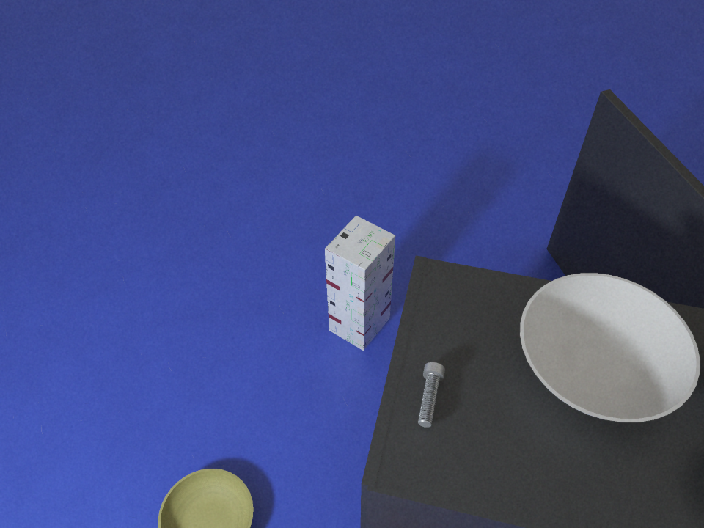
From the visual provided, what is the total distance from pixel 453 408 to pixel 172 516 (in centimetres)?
44.2

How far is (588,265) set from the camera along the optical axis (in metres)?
1.012

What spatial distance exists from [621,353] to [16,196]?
1.058 meters

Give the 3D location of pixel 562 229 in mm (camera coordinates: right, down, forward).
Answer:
(332, -55, 1057)

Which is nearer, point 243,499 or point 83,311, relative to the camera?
point 243,499

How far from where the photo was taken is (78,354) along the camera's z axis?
3.281 feet

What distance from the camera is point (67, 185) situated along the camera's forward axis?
1.225 m

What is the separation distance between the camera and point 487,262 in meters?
1.107

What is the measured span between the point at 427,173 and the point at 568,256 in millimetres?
314

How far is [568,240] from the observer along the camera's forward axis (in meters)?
1.047

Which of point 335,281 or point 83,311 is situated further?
point 83,311

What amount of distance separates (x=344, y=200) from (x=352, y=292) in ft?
1.082

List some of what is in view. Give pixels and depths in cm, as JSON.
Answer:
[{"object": "bolt", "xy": [430, 391], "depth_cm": 58.4}]

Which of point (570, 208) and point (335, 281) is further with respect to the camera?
point (570, 208)

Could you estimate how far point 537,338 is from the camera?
61.6cm

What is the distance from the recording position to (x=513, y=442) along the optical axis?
56.9cm

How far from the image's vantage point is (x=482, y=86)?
1.405 metres

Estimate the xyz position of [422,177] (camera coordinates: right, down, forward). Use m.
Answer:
(0.129, -0.160, 1.235)
